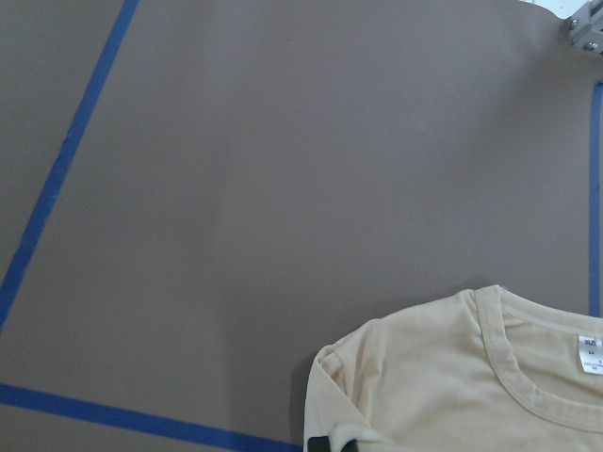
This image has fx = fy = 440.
Query: How far off is pixel (130, 334) from whoever took this picture?
Result: 0.266 m
Query: Can you measure pixel (555, 216) to pixel (16, 29)?
Result: 0.423 m
Query: Pixel (24, 185) — depth?
Result: 0.275 m
Query: Please compare pixel (58, 414) and pixel (399, 370) and say which is nearer to the camera.
Result: pixel (58, 414)
Query: What's the range from the camera to pixel (16, 29)?
Result: 0.300 m
Query: Q: distance between pixel (203, 45) and pixel (24, 185)?
Result: 0.158 m
Query: Camera-to-pixel (555, 216) range?
Result: 0.351 m
Query: From this vantage point, how far off is pixel (203, 45)?
Result: 0.327 m
